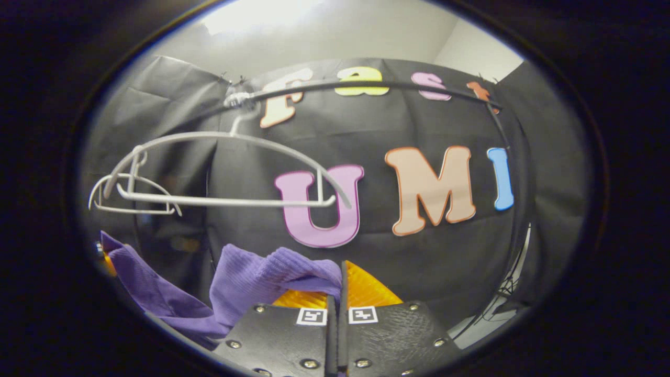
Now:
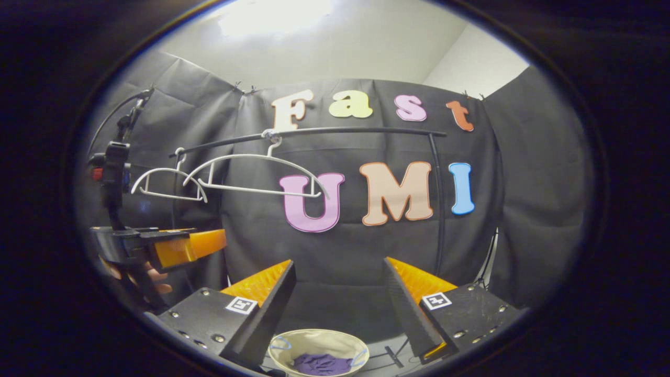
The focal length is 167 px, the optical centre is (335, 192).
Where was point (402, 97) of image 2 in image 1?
[420, 75]
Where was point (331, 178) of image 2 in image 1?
[345, 173]
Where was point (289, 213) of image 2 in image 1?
[290, 224]
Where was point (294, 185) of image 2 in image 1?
[295, 185]
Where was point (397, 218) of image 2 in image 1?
[436, 221]
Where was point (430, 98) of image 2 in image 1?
[448, 77]
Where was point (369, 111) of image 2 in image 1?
[385, 87]
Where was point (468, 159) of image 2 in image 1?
[503, 145]
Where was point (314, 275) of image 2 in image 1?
hidden
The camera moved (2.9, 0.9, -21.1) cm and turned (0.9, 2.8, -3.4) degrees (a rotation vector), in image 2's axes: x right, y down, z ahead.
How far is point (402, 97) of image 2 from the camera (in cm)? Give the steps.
Same point in image 1: (420, 75)
Lens distortion: too large to triangulate
Depth by eye ≈ 79.9 cm
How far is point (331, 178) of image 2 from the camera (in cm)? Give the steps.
Same point in image 1: (345, 173)
Lens distortion: small
With the camera's turn undone = (345, 173) rotated by (-0.9, -2.8, 3.4) degrees = (338, 176)
Disparity in x = 338 - 331 = 7 px, too small to triangulate
Depth by eye ≈ 72.4 cm
